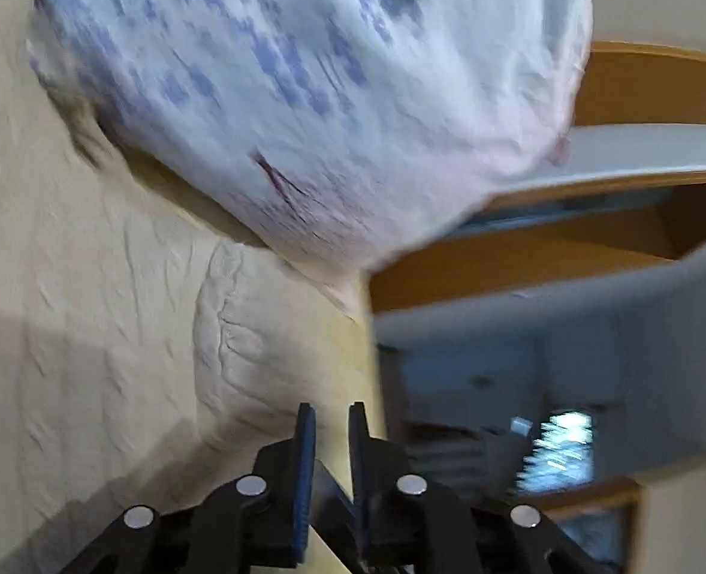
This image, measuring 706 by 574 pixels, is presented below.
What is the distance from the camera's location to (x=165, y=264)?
6.93 inches

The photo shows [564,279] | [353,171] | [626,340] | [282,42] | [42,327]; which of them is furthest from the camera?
[626,340]

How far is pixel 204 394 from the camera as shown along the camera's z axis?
18.5 centimetres

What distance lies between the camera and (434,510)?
0.212 ft

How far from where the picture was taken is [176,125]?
143mm

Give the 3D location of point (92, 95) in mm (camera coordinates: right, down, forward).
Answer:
(-107, -85, 112)

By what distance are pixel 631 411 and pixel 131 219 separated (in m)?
4.309

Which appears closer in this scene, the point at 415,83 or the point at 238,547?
the point at 238,547

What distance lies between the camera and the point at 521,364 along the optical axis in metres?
3.447

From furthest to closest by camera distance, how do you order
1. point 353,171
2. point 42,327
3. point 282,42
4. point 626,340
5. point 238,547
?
point 626,340 → point 353,171 → point 282,42 → point 42,327 → point 238,547

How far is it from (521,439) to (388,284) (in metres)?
2.744

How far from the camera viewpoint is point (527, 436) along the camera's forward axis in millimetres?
3288

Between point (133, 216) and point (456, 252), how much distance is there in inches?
61.83

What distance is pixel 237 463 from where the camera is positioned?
196 mm

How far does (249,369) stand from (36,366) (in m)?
0.144

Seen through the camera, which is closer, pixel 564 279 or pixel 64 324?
pixel 64 324

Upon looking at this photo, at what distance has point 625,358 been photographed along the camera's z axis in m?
3.038

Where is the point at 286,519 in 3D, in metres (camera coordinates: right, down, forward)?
(-0.014, 0.049, 0.067)

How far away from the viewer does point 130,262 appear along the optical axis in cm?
15.4

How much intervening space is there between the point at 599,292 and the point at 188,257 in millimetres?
2074

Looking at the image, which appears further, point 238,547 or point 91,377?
point 91,377

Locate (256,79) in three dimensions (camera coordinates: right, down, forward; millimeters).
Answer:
(-42, -95, 144)

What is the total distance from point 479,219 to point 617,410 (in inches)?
120.30
